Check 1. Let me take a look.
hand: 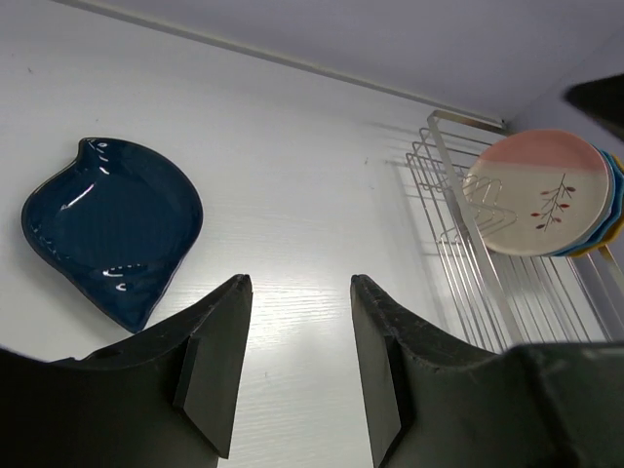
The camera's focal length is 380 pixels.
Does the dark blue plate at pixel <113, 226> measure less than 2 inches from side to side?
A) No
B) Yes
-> A)
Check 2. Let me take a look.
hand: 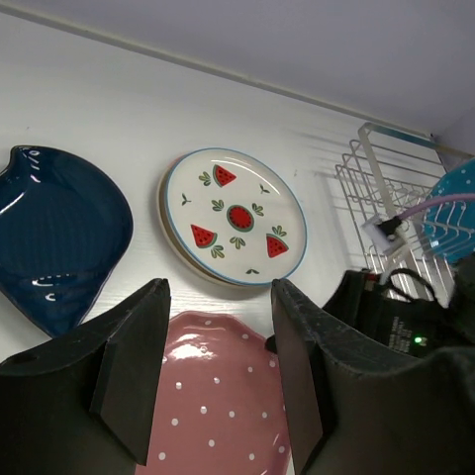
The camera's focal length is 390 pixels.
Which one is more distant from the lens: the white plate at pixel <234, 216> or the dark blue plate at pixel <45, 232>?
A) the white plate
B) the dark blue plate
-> A)
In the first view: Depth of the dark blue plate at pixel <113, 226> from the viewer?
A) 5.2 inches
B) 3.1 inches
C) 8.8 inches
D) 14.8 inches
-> D)
